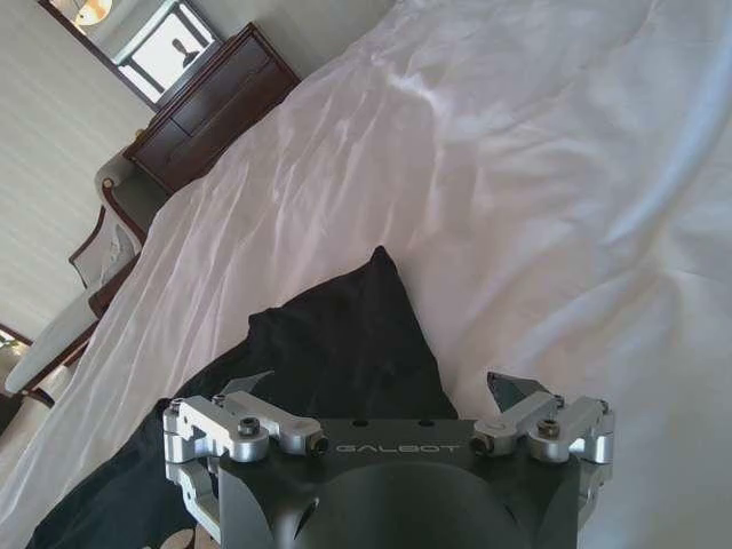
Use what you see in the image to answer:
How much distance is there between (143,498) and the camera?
15.12 inches

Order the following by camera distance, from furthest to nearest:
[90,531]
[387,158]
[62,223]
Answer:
[62,223], [387,158], [90,531]

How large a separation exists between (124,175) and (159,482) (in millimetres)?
2718

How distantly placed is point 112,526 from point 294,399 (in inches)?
8.50

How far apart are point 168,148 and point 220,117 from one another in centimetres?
37.6

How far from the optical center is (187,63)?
114.28 inches

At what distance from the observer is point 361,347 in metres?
0.332

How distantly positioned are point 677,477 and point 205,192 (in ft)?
3.973

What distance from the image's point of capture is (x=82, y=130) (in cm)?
301.6

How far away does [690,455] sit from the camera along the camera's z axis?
0.162m

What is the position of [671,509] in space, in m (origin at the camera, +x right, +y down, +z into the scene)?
(0.109, 0.081, 0.155)

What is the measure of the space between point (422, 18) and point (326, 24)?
7.665ft

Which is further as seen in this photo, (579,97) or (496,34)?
(496,34)

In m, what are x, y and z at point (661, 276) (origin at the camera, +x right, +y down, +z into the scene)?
(0.145, -0.001, 0.212)

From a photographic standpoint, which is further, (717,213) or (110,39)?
(110,39)

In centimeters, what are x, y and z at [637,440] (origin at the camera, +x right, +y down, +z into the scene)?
(11.0, 6.4, 17.5)

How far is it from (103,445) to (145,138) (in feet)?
8.481

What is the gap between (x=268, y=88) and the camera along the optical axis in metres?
2.662

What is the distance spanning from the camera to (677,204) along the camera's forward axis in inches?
9.06

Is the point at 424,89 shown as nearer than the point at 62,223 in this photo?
Yes

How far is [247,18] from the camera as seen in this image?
9.355 ft

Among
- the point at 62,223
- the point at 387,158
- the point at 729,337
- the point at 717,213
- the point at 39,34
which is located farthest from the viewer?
the point at 62,223

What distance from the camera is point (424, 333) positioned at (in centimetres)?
30.4
